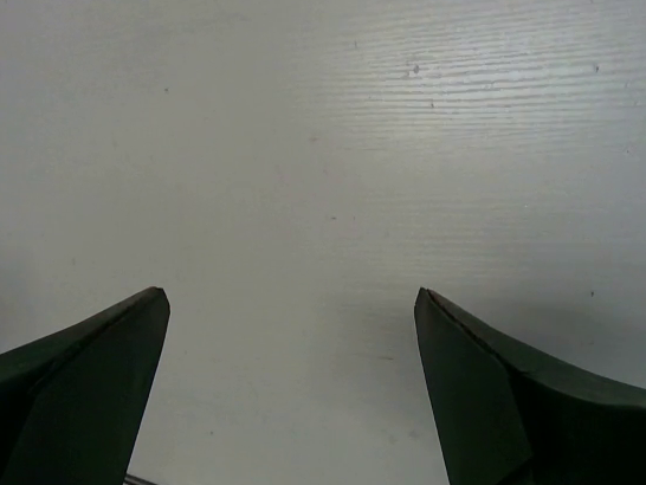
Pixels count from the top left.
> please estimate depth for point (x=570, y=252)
~10 in
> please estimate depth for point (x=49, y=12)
~15 in
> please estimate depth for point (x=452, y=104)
~10 in
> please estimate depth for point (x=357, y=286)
~12 in
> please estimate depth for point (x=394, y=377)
~12 in
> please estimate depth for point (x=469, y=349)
~4 in
